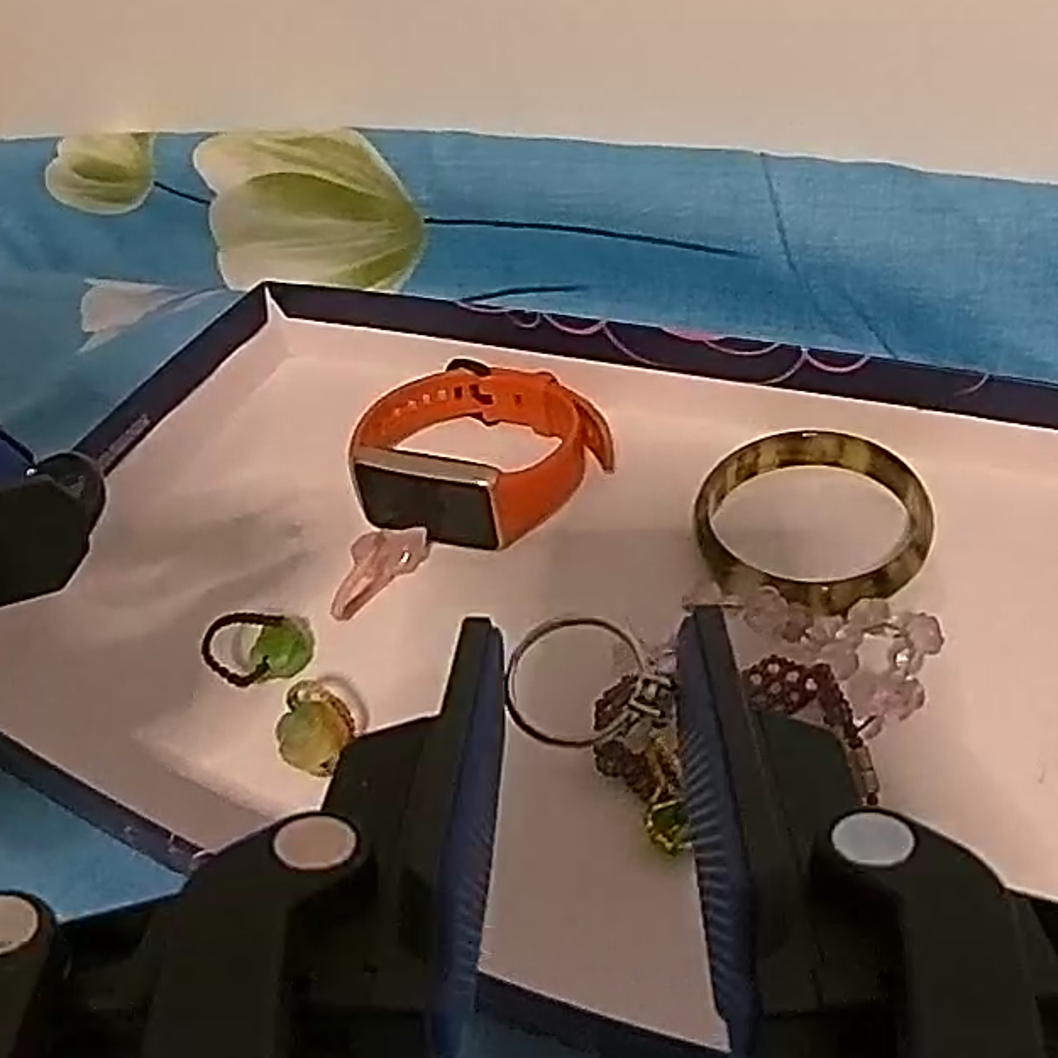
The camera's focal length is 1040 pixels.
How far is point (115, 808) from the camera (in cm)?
18.6
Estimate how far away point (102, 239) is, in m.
0.49
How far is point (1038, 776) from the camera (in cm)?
19.7
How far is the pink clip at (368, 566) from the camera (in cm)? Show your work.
Actual size ≈ 2.7 cm
Edge pixels: (337, 590), (419, 528)
Size in pixels = √((419 - 337)² + (590 - 528)²) = 103 px
Depth = focal length · actual size / size in pixels = 1040 · 2.7 / 103 = 27.3 cm
